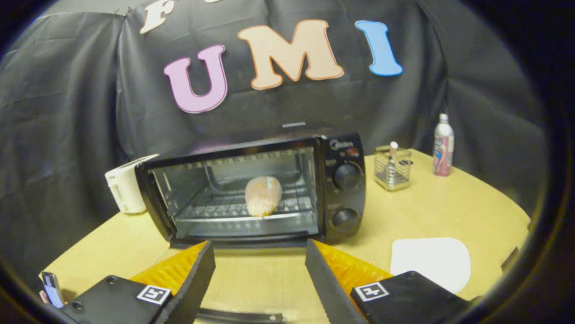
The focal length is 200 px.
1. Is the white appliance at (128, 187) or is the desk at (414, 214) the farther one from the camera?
white appliance
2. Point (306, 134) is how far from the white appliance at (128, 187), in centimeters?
52.0
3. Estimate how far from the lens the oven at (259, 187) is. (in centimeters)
29.1
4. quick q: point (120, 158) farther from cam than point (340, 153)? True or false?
True
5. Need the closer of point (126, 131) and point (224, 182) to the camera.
point (224, 182)
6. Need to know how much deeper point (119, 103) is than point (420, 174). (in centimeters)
17.6
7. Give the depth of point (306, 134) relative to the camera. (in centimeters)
26.5
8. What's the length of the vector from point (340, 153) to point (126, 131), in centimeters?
97.9
